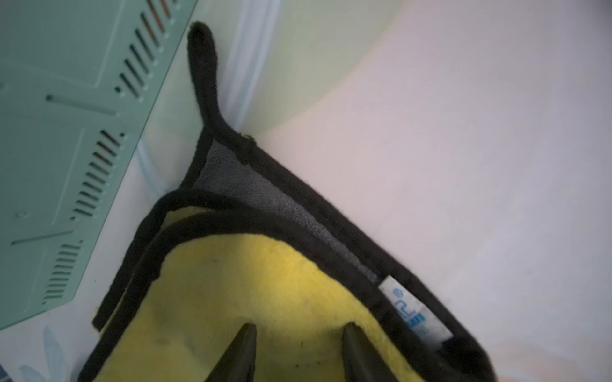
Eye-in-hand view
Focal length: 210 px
right or left: which way should the green file organizer at column 49, row 149 be moved, in this photo, to come into line with the gripper?
A. right B. left
Answer:
A
When the green file organizer at column 49, row 149 is moved to the dishcloth at column 232, row 290, is the motion up or down in the image?
A. down B. up
Answer:
A
Is the dishcloth at column 232, row 290 sitting left or right of the green file organizer at column 49, row 149 in the photo?
A. right B. left
Answer:
A
If the camera-carrying gripper advances 70 millimeters, do the fingertips travel past the point even with the green file organizer at column 49, row 149?
A. Yes B. No
Answer:
A
